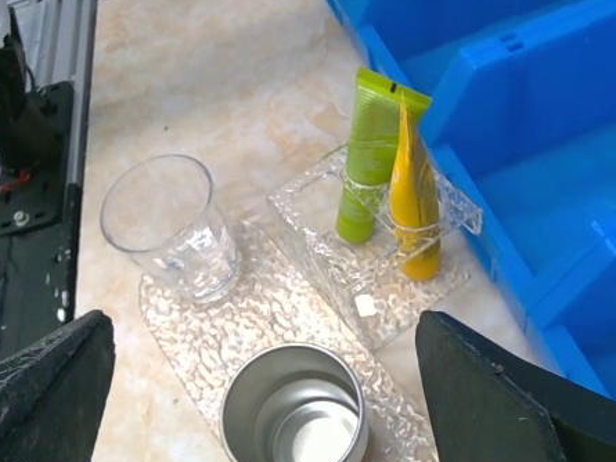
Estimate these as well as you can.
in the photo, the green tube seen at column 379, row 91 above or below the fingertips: above
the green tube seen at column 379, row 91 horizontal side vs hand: right
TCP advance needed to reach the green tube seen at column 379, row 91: 20.4 cm
